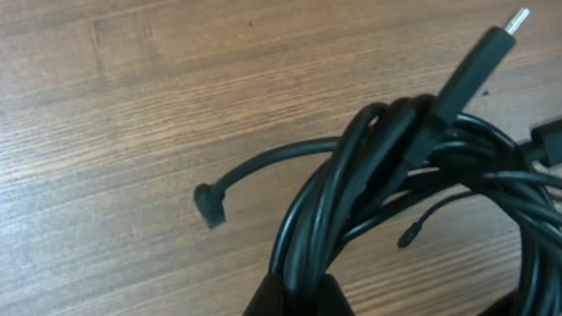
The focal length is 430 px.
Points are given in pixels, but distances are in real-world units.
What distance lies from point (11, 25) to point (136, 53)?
0.084 m

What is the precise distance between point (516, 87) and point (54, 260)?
368mm

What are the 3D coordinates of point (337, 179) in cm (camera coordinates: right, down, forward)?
(1.3, 0.5, 9.7)

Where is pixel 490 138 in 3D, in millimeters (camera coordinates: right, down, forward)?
(57, -5, 113)

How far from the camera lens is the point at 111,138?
29.9 centimetres

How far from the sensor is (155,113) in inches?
11.95

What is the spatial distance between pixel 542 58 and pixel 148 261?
35.0cm

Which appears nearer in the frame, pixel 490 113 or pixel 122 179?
pixel 122 179

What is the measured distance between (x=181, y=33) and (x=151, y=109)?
60 millimetres

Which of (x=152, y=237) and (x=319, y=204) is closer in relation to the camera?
(x=319, y=204)

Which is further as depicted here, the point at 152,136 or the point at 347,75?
the point at 347,75

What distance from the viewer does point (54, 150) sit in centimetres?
29.4

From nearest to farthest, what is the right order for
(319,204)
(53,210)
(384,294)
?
1. (319,204)
2. (53,210)
3. (384,294)

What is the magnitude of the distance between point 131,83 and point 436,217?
0.804 feet

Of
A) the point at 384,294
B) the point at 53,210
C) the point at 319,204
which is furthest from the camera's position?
the point at 384,294

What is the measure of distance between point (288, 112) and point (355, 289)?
0.453 feet

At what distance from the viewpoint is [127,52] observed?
11.98 inches

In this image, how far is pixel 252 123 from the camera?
1.022ft

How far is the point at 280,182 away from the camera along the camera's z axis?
0.311 m

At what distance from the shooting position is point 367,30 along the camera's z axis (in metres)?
0.327

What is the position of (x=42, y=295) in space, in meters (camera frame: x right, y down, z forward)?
(-0.154, 0.089, 0.287)

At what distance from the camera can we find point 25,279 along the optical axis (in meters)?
0.286

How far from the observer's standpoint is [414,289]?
12.51 inches
